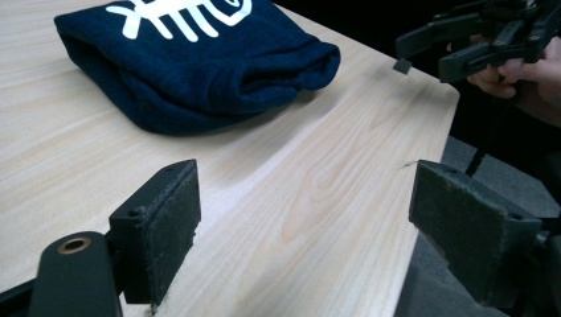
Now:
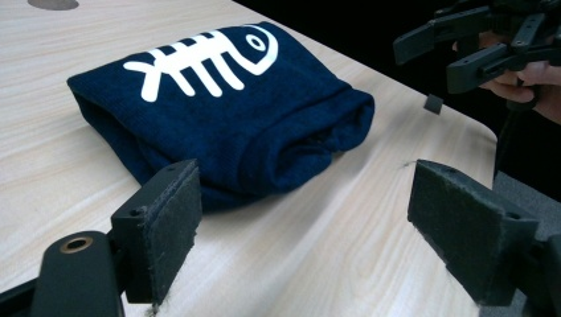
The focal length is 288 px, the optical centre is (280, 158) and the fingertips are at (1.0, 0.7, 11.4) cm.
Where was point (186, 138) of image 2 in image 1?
[163, 68]
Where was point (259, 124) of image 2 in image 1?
[230, 60]
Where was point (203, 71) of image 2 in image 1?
[180, 19]
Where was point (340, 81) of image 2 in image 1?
[308, 35]
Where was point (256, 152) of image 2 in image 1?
[224, 74]
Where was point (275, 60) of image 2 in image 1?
[248, 14]
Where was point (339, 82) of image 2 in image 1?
[307, 36]
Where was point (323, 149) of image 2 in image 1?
[289, 85]
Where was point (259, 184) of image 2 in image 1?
[226, 98]
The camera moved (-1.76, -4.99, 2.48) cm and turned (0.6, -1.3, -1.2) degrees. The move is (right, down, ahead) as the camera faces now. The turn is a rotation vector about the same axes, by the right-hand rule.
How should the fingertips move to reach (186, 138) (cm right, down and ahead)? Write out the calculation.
Same point in image 1: (163, 68)
Lens distortion: small
With the camera's turn undone = (163, 68) rotated by (-0.6, 1.3, 1.2) degrees = (173, 70)
Shift in y = 70 − 138 = -68 px
Pixels from centre = 70 − 158 = -88 px
Depth = (focal length × move down − pixels from centre × move ahead) ÷ shift = (288 × (-4.99) − (-88) × 2.48) ÷ (-68) = (-1437.12 − (-218.24)) ÷ (-68) = -1218.88 ÷ (-68) = 17.9 cm
Right of the camera = (x − centre x) × depth ÷ focal length = (186 − 280) × 17.9 ÷ 288 = -5.8 cm
Down from the camera = (y − centre y) × depth ÷ focal length = (138 − 158) × 17.9 ÷ 288 = -1.2 cm
Offset = (right, down, depth) − fingertips = (-5.8, -1.2, 17.9) − (1.0, 0.7, 11.4) = (-6.8, -1.9, 6.5) cm
Between the fingers? no
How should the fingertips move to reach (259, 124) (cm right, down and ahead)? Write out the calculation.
Same point in image 1: (230, 60)
Lens distortion: small
With the camera's turn undone = (230, 60) rotated by (-0.6, 1.3, 1.2) degrees = (239, 63)
Shift in y = 63 − 124 = -61 px
Pixels from centre = 63 − 158 = -95 px
Depth = (focal length × move down − pixels from centre × move ahead) ÷ shift = (288 × (-4.99) − (-95) × 2.48) ÷ (-61) = (-1437.12 − (-235.6)) ÷ (-61) = -1201.52 ÷ (-61) = 19.7 cm
Right of the camera = (x − centre x) × depth ÷ focal length = (259 − 280) × 19.7 ÷ 288 = -1.4 cm
Down from the camera = (y − centre y) × depth ÷ focal length = (124 − 158) × 19.7 ÷ 288 = -2.3 cm
Offset = (right, down, depth) − fingertips = (-1.4, -2.3, 19.7) − (1.0, 0.7, 11.4) = (-2.4, -3.0, 8.3) cm
Between the fingers? no
